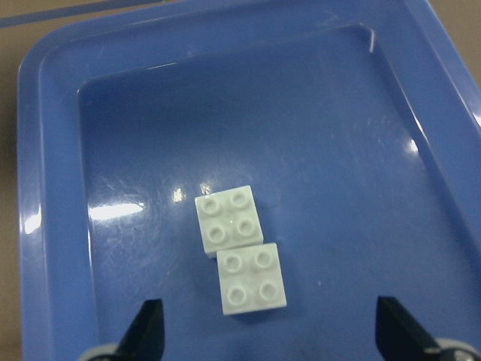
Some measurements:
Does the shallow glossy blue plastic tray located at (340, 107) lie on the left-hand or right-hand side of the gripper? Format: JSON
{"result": "right"}

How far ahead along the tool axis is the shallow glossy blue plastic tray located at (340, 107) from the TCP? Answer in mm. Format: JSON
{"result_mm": 86}

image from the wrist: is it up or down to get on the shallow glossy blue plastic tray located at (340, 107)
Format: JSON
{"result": "up"}

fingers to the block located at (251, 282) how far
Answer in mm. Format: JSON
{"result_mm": 20}

